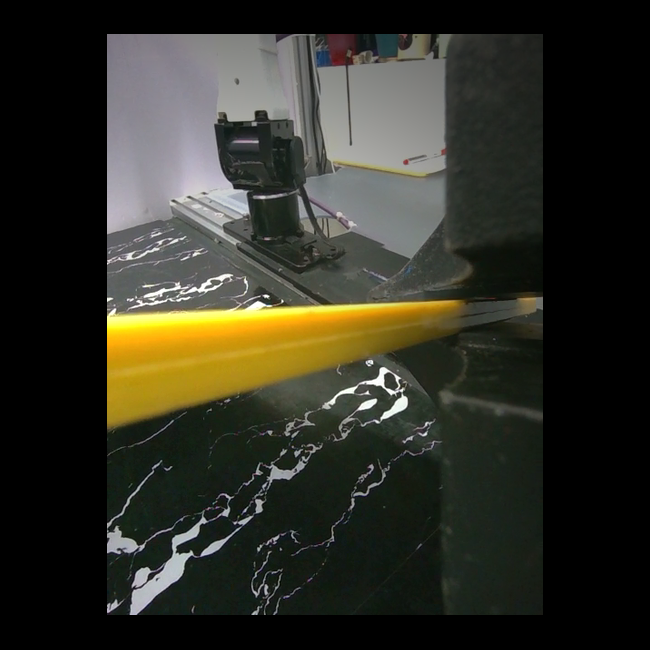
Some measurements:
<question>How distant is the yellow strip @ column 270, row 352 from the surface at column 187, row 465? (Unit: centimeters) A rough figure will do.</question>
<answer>21 cm</answer>
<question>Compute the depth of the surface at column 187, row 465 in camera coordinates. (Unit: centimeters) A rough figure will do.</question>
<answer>23 cm</answer>
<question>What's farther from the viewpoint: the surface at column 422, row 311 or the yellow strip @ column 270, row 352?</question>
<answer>the surface at column 422, row 311</answer>
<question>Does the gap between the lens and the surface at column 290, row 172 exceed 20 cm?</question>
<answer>yes</answer>
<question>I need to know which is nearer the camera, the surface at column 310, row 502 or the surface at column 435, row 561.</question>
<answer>the surface at column 435, row 561</answer>
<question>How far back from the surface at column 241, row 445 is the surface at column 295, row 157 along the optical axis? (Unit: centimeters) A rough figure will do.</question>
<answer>18 cm</answer>
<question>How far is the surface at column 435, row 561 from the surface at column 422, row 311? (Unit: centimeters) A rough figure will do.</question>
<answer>16 cm</answer>
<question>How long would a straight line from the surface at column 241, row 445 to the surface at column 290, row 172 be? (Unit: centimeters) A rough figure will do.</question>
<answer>31 cm</answer>
